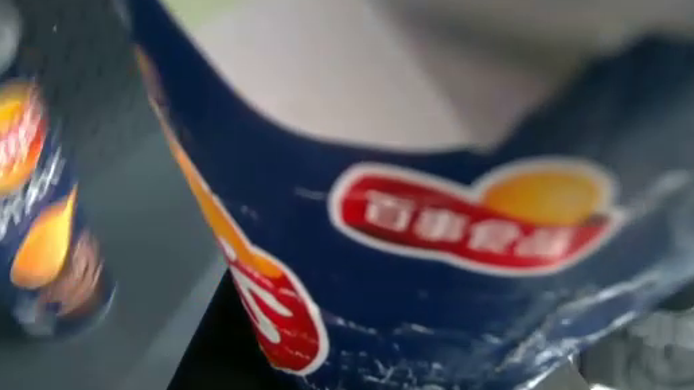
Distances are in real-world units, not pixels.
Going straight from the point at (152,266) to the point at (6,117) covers 7.4 inches.
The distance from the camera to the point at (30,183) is 8.4 inches.
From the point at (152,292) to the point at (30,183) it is 5.7 inches.
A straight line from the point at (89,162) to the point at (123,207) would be 2.4 inches long.
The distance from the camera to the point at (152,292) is 13.1 inches.
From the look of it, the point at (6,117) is 7.4 inches from the camera.
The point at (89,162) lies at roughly 16.0 inches from the camera.
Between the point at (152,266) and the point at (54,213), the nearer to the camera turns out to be the point at (54,213).
